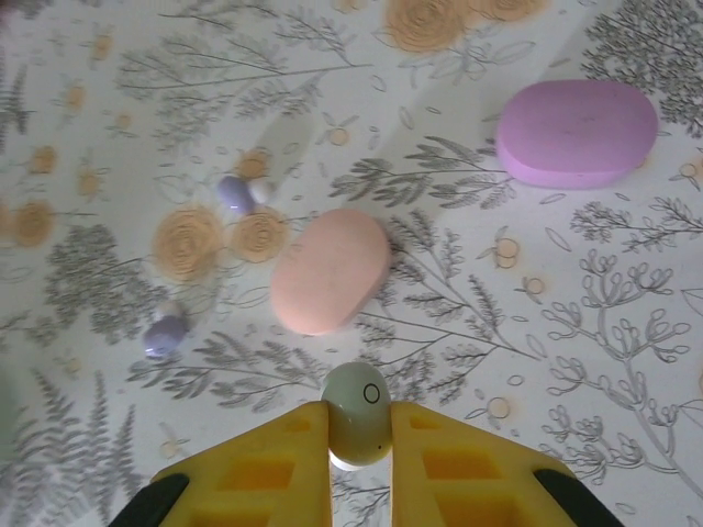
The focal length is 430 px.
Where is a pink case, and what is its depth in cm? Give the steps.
Position in the image: (328, 271)
Opposite edges: (282, 323), (376, 222)
Size in pixels = √((376 − 282)² + (323 − 222)²) = 138 px
Physical size ≈ 5.9 cm
Distance from the camera = focal length × physical size ÷ size in pixels = 430 × 5.9 ÷ 138 = 18.4 cm
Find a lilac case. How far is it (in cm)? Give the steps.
Position in the image: (578, 133)
Opposite edges: (577, 79), (577, 188)
Size in pixels = 188 − 79 = 109 px
Physical size ≈ 4.4 cm
Distance from the camera = focal length × physical size ÷ size in pixels = 430 × 4.4 ÷ 109 = 17.4 cm
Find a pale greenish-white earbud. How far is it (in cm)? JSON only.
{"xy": [357, 415], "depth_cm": 8.7}
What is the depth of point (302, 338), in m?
0.206
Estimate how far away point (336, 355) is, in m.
0.202
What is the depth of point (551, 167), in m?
0.170
